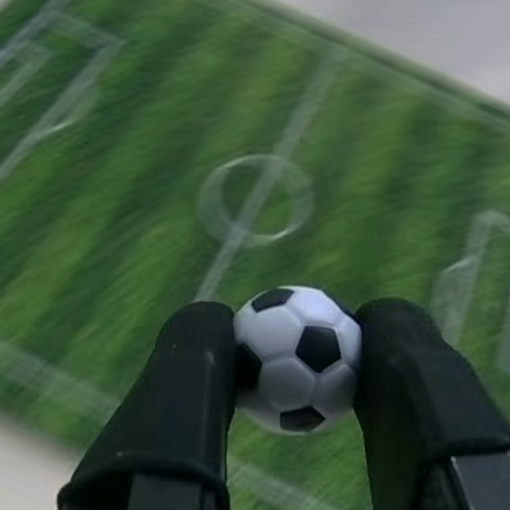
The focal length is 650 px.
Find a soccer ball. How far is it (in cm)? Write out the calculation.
Position in the image: (297, 336)
Edges: (298, 287), (298, 434)
Apparent size = 434 − 287 = 147 px
Physical size ≈ 2.1 cm
Distance from the camera = focal length × physical size ÷ apparent size = 650 × 2.1 ÷ 147 = 9.3 cm
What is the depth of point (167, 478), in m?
0.061
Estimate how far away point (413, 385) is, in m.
0.072
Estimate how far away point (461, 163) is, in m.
0.231
